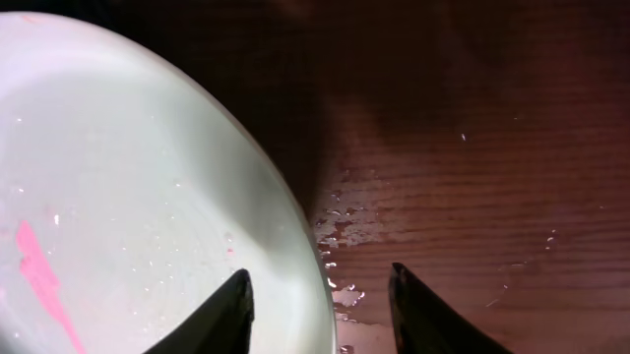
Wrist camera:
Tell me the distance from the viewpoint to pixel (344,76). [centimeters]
About 12.8 cm.
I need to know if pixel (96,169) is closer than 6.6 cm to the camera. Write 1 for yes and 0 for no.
0
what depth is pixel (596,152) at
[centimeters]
About 13.6 cm.
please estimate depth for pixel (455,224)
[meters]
About 0.146 m.
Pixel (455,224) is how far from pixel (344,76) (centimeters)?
About 8.4 cm.
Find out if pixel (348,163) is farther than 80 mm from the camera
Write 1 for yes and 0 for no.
1
